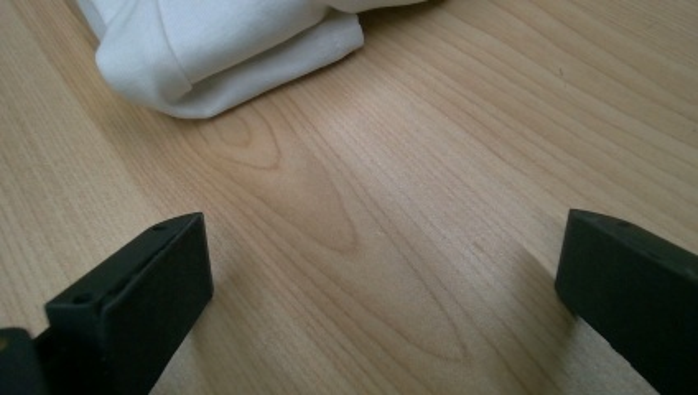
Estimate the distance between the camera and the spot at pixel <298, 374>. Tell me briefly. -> Somewhere near 8.7 cm.
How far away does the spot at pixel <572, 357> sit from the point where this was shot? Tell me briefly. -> Approximately 8.9 cm.
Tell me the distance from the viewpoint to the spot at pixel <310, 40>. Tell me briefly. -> About 12.2 cm.
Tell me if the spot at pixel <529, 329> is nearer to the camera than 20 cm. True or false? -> True
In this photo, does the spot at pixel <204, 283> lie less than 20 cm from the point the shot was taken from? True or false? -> True
